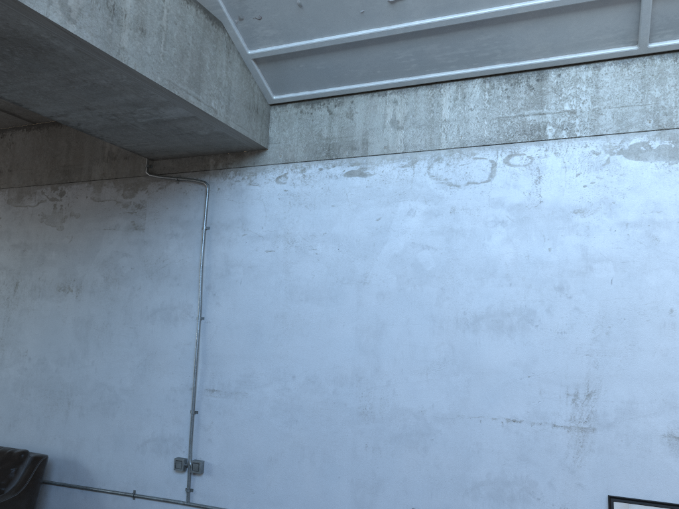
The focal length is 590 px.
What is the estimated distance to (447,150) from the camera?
392 cm

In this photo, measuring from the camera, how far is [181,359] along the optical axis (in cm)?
451

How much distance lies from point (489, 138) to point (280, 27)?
1.56m

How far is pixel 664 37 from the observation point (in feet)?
11.2

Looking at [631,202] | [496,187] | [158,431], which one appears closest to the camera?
[631,202]

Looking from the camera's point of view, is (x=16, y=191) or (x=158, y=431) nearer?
(x=158, y=431)

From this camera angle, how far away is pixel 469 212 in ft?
12.5

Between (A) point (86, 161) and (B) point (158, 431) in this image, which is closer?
(B) point (158, 431)

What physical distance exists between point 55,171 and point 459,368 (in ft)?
13.0

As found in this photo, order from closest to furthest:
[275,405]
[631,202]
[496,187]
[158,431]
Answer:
[631,202] < [496,187] < [275,405] < [158,431]

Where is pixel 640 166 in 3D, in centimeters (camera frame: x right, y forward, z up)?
(177, 345, 52)

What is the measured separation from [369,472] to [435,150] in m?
2.17

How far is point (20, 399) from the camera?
5101 mm

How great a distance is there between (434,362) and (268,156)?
6.43ft

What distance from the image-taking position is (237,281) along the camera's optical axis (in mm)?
4410

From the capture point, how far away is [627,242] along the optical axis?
135 inches

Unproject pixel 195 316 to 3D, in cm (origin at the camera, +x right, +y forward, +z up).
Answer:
(-111, 452, -48)

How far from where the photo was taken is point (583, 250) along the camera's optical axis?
3510mm

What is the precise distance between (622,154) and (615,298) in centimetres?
86

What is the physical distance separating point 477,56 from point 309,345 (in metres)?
2.23

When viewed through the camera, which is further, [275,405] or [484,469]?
[275,405]

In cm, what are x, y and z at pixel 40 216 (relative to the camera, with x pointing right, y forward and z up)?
(-269, 530, 34)

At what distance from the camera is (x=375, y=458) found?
3.83m
